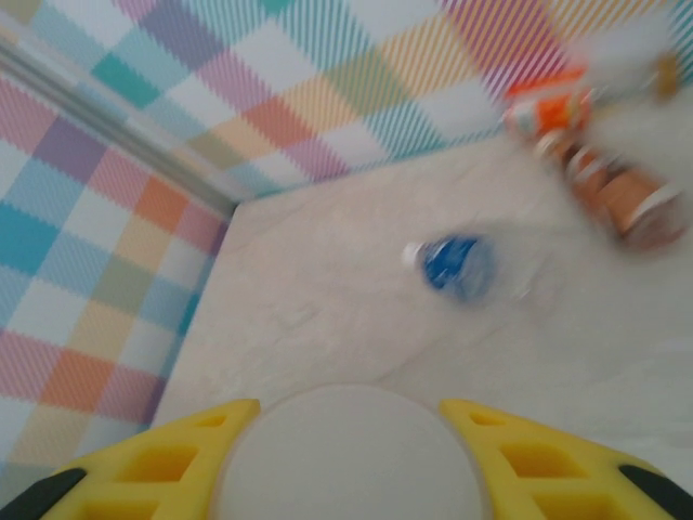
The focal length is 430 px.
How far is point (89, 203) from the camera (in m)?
0.73
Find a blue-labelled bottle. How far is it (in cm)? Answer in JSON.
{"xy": [455, 265], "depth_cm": 41.1}
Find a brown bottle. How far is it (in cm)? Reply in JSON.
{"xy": [628, 206], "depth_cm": 33.1}
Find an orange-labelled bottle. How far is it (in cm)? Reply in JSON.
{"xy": [547, 108], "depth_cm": 43.9}
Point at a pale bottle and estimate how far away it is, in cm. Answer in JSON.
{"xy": [352, 471], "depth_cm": 6.4}
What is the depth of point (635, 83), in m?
0.42
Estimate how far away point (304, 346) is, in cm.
57.5
